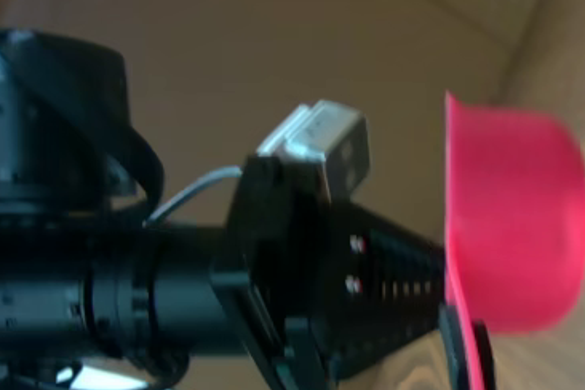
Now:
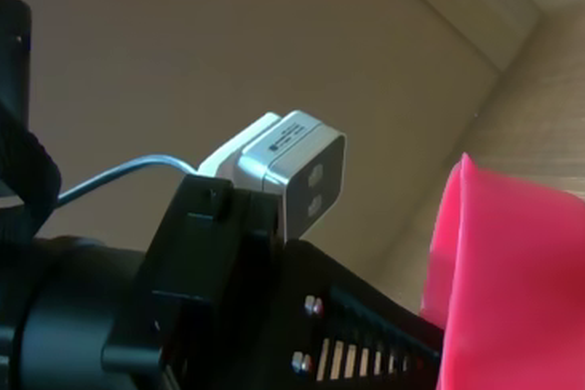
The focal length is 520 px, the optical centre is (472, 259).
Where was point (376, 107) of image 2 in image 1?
[400, 102]
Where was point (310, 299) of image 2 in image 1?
[354, 237]
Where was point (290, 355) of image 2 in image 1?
[343, 278]
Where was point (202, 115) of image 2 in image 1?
[245, 137]
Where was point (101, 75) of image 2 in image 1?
[155, 116]
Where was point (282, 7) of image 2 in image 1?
[300, 24]
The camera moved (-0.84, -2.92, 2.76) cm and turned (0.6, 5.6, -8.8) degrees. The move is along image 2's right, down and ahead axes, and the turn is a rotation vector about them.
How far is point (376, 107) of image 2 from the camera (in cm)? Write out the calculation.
Match in image 1: (400, 102)
Lens distortion: small
Without the rotation = (400, 102) rotated by (-0.6, -5.6, 8.8) degrees = (373, 92)
Shift in y = 92 - 107 = -15 px
Pixels from centre = 92 - 259 = -167 px
Depth = (focal length * move down - pixels from centre * move ahead) / shift = (520 * (-2.92) - (-167) * 2.76) / (-15) = (-1518.4 - (-460.92)) / (-15) = -1057.48 / (-15) = 70.5 cm
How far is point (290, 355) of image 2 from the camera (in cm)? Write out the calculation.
Match in image 1: (343, 278)
Lens distortion: small
Without the rotation = (343, 278) rotated by (-0.6, -5.6, 8.8) degrees = (286, 260)
Shift in y = 260 - 355 = -95 px
Pixels from centre = 260 - 259 = 1 px
Depth = (focal length * move down - pixels from centre * move ahead) / shift = (520 * (-2.92) - 1 * 2.76) / (-95) = (-1518.4 - 2.76) / (-95) = -1521.16 / (-95) = 16.0 cm
